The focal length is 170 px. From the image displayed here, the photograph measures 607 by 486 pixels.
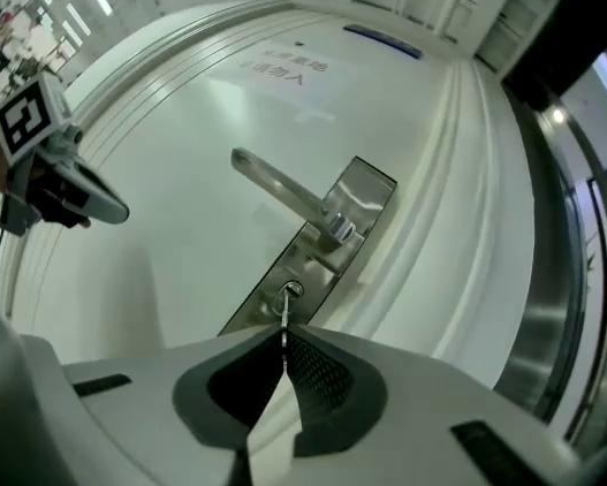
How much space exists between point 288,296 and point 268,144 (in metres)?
0.21

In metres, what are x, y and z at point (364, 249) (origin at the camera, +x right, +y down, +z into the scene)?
(0.071, 0.007, 0.199)

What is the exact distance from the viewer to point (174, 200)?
206mm

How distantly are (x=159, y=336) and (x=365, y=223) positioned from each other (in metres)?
0.30

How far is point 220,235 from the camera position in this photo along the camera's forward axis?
20.0cm

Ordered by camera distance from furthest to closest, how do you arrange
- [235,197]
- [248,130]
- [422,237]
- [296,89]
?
[296,89], [248,130], [235,197], [422,237]

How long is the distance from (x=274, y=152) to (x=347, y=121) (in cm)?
13.6

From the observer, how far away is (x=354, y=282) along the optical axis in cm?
18.7

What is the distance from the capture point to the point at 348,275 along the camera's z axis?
7.44 inches

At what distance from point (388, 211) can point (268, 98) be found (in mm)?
280

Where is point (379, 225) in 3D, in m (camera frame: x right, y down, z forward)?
(0.095, -0.022, 0.210)

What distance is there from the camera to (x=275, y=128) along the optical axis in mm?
241

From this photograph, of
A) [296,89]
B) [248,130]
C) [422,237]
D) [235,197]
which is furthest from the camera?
[296,89]

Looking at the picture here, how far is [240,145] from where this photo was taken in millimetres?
231

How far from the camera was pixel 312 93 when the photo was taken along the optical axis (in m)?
0.27

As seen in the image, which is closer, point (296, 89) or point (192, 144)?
point (192, 144)

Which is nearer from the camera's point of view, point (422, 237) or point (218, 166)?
point (422, 237)

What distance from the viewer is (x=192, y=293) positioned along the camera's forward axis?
0.598 ft

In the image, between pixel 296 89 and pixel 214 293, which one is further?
pixel 296 89

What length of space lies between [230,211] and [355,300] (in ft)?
0.58

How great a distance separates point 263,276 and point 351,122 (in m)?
0.28

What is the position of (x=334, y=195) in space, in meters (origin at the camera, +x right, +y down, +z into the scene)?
(0.040, -0.060, 0.215)

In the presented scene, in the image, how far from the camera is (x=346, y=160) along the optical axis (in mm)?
233
